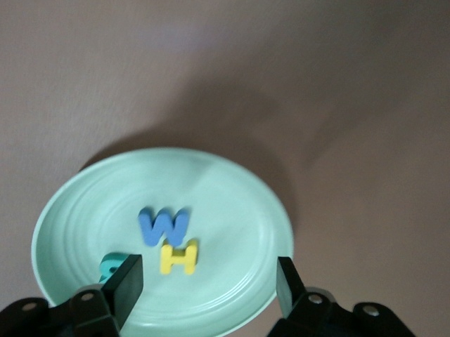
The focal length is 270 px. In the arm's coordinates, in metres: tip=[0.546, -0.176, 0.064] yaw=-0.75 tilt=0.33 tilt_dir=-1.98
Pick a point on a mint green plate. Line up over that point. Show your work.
Mint green plate: at (232, 203)
Spot straight below the gripper: (205, 215)
Gap right in the picture ~ 0.023 m
Gap up in the picture ~ 0.011 m
Picture right, in the arm's axes = (cos(yaw), sin(yaw)) = (cos(-0.75), sin(-0.75)) = (0.732, -0.682)
Picture up, in the arm's axes = (-sin(yaw), cos(yaw)) = (0.682, 0.732)
Move = gap right * picture right + gap up * picture up = 0.023 * (0.732, -0.682) + 0.011 * (0.682, 0.732) = (0.024, -0.008) m
Target = tip + move = (0.546, -0.176) + (0.024, -0.008) = (0.570, -0.184) m
Distance to move = sqrt(0.024**2 + (-0.008)**2) = 0.025 m
Lined up before moving (within 0.02 m)? 0.025 >= 0.02, so no
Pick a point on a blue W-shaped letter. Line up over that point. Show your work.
Blue W-shaped letter: at (163, 225)
Spot straight below the gripper: (205, 215)
Gap right in the picture ~ -0.033 m
Gap up in the picture ~ -0.001 m
Picture right, in the arm's axes = (cos(yaw), sin(yaw)) = (cos(-0.75), sin(-0.75)) = (0.732, -0.682)
Picture up, in the arm's axes = (-sin(yaw), cos(yaw)) = (0.682, 0.732)
Move = gap right * picture right + gap up * picture up = -0.033 * (0.732, -0.682) + (-0.001) * (0.682, 0.732) = (-0.025, 0.022) m
Target = tip + move = (0.546, -0.176) + (-0.025, 0.022) = (0.521, -0.154) m
Distance to move = sqrt((-0.025)**2 + 0.022**2) = 0.033 m
Lined up before moving (within 0.02 m)? 0.033 >= 0.02, so no
